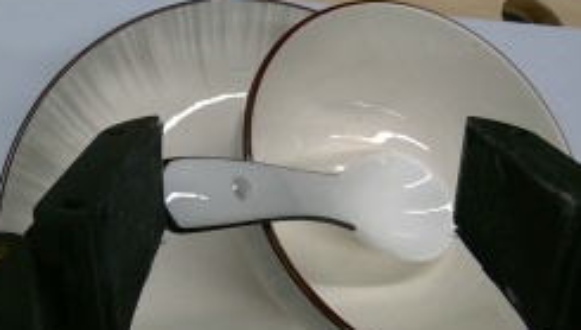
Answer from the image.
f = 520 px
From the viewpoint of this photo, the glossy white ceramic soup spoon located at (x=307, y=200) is 13.9 cm away.
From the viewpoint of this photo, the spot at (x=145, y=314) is 17.6 cm away.
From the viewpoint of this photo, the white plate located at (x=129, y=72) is 19.3 cm away.
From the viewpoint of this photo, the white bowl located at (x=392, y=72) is 18.8 cm away.
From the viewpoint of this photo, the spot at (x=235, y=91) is 21.7 cm away.
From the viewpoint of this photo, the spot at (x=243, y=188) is 12.0 cm away.
